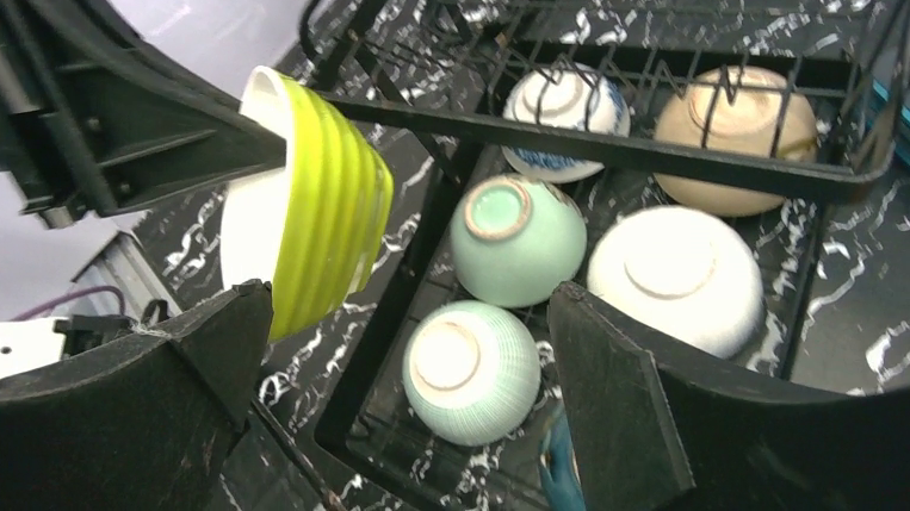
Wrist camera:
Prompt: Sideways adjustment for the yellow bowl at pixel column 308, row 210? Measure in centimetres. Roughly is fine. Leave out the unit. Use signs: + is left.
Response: 3

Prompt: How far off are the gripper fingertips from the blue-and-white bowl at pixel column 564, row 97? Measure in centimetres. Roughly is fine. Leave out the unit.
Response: 33

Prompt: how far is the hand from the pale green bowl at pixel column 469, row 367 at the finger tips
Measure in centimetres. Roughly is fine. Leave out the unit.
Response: 23

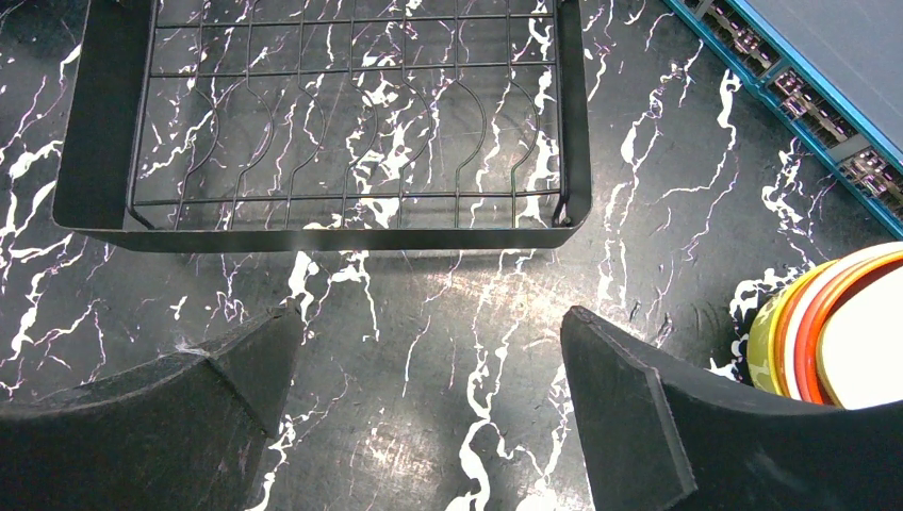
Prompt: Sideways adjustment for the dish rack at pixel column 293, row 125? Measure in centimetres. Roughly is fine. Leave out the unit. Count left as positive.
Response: 10

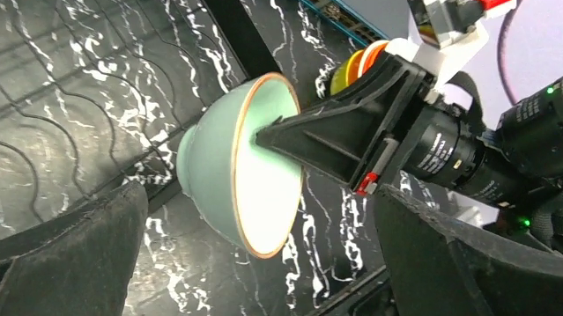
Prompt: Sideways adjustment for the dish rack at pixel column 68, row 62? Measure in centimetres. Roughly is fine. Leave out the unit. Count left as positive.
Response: 17

